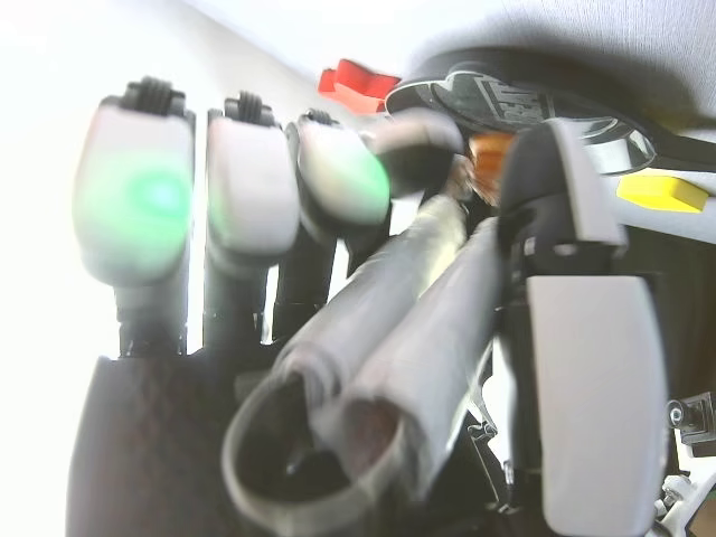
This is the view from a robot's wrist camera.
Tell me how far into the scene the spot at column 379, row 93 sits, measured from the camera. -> 9.5 inches
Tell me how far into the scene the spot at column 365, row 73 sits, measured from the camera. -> 9.5 inches
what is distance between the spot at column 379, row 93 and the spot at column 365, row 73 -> 0.7 inches
